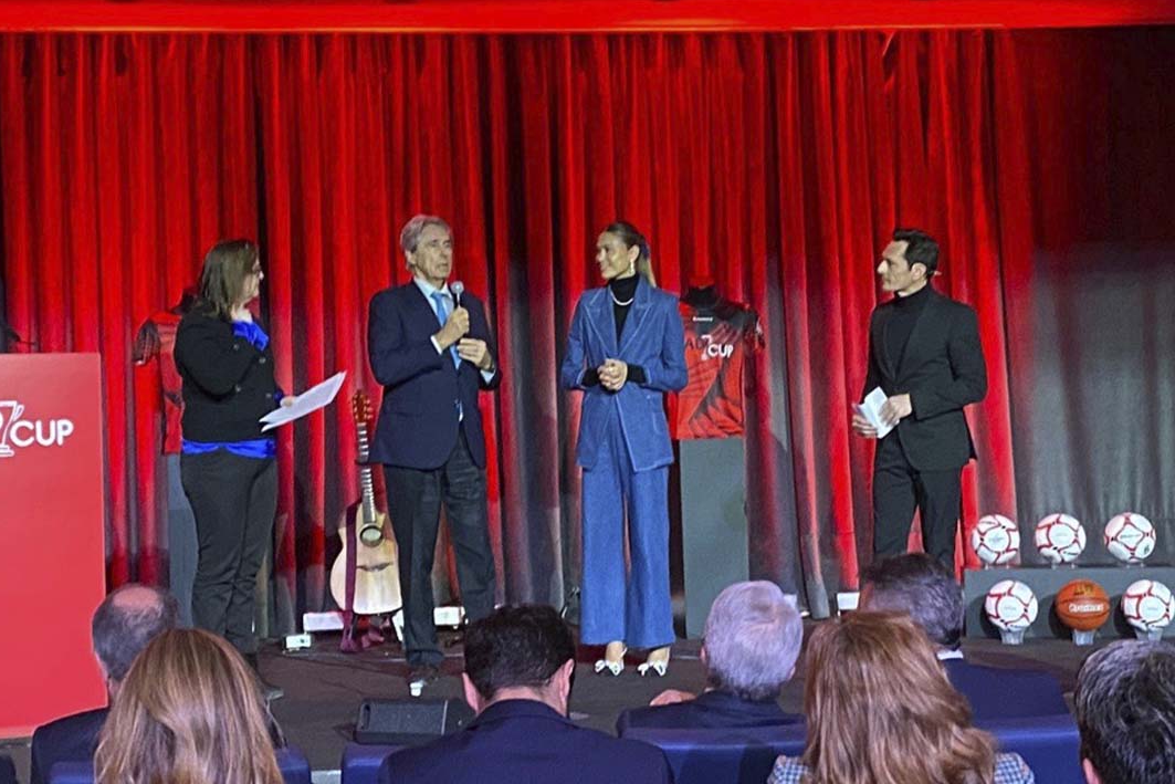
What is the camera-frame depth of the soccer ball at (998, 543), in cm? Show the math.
Edges: (995, 513), (995, 566)
Physical size across the line of sight ~ 21.8 cm
Size in the image = 566 - 513 = 53 px
Focal length ~ 1800 px
Depth = focal length * physical size / size in the image = 1800 * 21.8 / 53 = 740.4 cm
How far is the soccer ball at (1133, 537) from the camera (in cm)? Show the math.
Edges: (1103, 537), (1156, 537)
Physical size across the line of sight ~ 21.7 cm
Size in the image = 1156 - 1103 = 53 px
Depth = focal length * physical size / size in the image = 1800 * 21.7 / 53 = 737.0 cm
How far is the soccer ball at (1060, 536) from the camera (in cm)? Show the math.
Edges: (1033, 538), (1086, 538)
Physical size across the line of sight ~ 22.0 cm
Size in the image = 1086 - 1033 = 53 px
Depth = focal length * physical size / size in the image = 1800 * 22.0 / 53 = 747.2 cm
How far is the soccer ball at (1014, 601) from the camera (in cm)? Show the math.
Edges: (984, 604), (1038, 604)
Physical size across the line of sight ~ 21.7 cm
Size in the image = 1038 - 984 = 54 px
Depth = focal length * physical size / size in the image = 1800 * 21.7 / 54 = 723.3 cm
